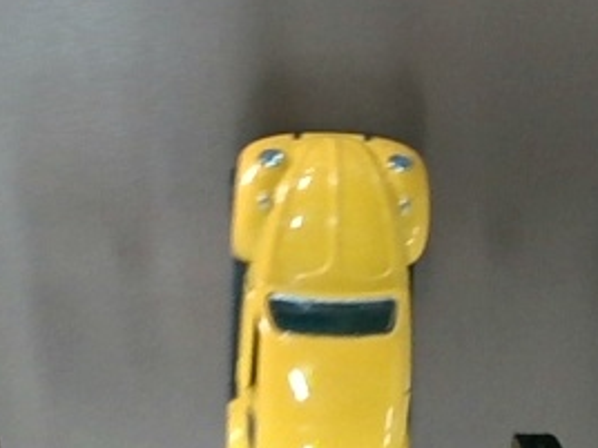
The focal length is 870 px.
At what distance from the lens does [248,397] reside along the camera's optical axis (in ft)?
0.677

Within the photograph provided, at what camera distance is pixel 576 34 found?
221 mm

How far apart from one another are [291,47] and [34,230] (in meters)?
0.081

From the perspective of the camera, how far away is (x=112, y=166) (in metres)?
0.223

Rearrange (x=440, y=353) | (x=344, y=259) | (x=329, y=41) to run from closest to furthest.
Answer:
1. (x=344, y=259)
2. (x=329, y=41)
3. (x=440, y=353)

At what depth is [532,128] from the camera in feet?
0.742

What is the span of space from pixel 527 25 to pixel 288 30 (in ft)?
0.204

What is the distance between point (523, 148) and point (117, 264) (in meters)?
0.111

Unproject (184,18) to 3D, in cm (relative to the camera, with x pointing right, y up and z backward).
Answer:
(-2.9, 5.2, -21.5)

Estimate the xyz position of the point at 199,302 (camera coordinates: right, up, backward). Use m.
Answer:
(-0.026, -0.020, -0.233)

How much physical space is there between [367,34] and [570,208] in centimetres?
7.2

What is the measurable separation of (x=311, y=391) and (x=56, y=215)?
0.266 feet

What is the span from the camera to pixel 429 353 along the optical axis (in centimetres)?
24.0

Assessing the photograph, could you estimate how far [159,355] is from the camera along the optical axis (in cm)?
23.6

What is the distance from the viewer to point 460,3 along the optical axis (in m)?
0.217

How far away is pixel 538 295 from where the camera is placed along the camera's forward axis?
0.238m

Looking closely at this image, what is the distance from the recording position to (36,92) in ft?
0.713

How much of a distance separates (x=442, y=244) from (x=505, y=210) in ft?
0.062

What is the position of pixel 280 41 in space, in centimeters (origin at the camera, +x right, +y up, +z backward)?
(-0.5, 4.7, -21.7)

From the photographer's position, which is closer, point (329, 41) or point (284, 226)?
point (284, 226)

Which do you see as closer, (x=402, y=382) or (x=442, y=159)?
(x=402, y=382)

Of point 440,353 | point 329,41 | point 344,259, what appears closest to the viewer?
point 344,259

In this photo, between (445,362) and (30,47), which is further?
(445,362)
